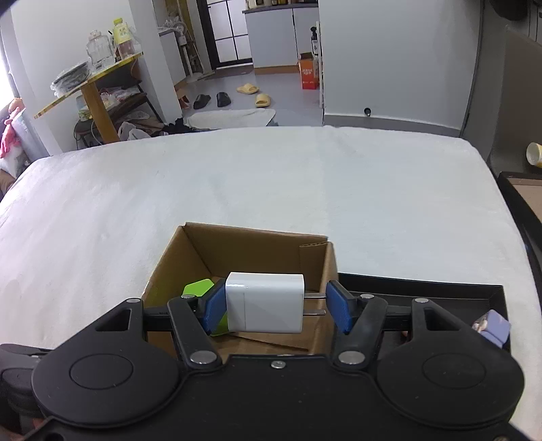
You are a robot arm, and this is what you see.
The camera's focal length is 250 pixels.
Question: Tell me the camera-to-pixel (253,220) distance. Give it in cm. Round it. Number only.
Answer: 37

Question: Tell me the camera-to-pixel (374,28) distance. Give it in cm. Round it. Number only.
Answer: 92

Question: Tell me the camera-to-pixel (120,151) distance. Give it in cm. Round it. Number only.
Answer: 60

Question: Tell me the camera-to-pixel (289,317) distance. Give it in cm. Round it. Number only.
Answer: 12

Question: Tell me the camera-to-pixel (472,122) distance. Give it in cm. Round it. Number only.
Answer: 104

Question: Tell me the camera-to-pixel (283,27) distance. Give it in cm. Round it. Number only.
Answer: 179

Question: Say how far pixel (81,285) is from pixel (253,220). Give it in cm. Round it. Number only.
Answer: 31

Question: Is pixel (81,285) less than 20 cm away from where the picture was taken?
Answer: No.

